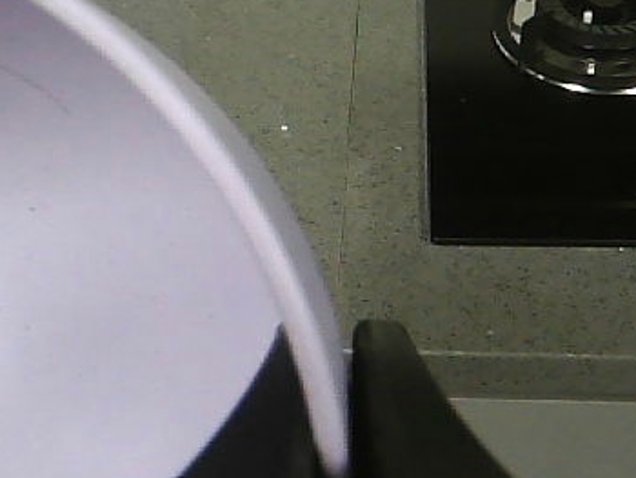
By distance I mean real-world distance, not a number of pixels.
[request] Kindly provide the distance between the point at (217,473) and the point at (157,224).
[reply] 69 millimetres
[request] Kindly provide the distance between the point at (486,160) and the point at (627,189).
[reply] 99 millimetres
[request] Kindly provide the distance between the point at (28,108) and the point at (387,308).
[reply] 442 millimetres
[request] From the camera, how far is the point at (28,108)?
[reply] 142 millimetres
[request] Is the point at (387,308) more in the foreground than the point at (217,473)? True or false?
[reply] False
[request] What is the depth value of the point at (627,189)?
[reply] 618 millimetres
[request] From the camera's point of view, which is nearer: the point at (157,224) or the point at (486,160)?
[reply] The point at (157,224)
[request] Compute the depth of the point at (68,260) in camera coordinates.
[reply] 155 millimetres
